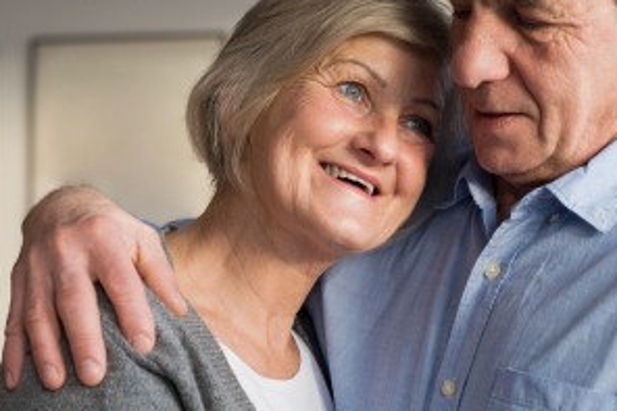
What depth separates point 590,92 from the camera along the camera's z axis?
111 cm

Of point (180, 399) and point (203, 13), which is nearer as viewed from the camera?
point (180, 399)

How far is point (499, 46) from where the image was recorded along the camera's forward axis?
1116 millimetres

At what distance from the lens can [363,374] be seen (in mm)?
1212

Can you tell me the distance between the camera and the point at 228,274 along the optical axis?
118 cm

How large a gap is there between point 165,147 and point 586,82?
9.82 feet

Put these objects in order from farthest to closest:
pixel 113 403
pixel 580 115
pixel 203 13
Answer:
pixel 203 13 → pixel 580 115 → pixel 113 403

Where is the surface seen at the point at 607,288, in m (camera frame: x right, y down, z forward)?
(0.28, 0.08, 1.02)

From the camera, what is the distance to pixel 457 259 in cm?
122

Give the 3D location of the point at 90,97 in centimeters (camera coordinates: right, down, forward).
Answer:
(-84, -42, 405)

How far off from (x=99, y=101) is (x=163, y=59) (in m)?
0.30

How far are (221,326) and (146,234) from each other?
5.5 inches

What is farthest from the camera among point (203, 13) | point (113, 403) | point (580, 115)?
point (203, 13)

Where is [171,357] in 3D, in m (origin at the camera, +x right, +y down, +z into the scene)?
(-0.13, 0.14, 0.97)

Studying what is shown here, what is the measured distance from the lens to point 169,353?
97cm

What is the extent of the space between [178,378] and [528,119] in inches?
18.0

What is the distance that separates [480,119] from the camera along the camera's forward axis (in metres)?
1.15

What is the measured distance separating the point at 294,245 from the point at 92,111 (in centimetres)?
300

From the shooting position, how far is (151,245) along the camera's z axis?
3.47 feet

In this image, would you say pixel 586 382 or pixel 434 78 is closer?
pixel 586 382

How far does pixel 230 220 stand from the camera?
47.3 inches

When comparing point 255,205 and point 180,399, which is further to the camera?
point 255,205

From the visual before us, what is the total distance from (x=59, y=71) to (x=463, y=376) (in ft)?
10.8
